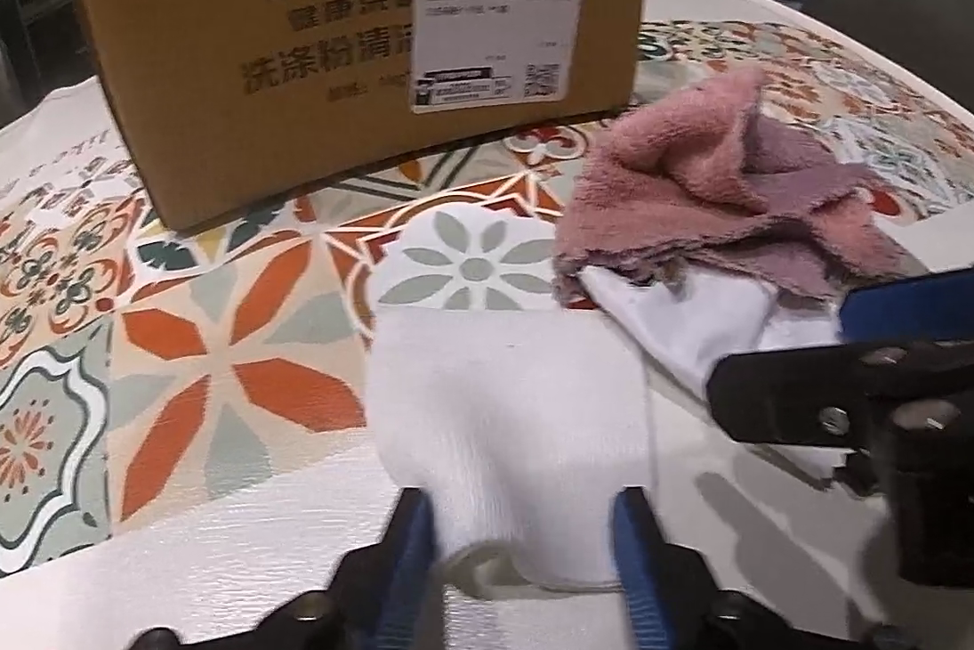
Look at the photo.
Find the true width of the white cloth at (509, 414). [millimetres]
Answer: In reality, the white cloth at (509, 414) is 70 millimetres wide.
what depth is the pink fuzzy cloth at (687, 177) at
[millimetres]
Answer: The distance between the camera and the pink fuzzy cloth at (687, 177) comes out to 181 millimetres.
what is distance of the white cloth at (509, 414) to the camera
[millimetres]
Answer: Seen from the camera, the white cloth at (509, 414) lies at a depth of 140 millimetres.
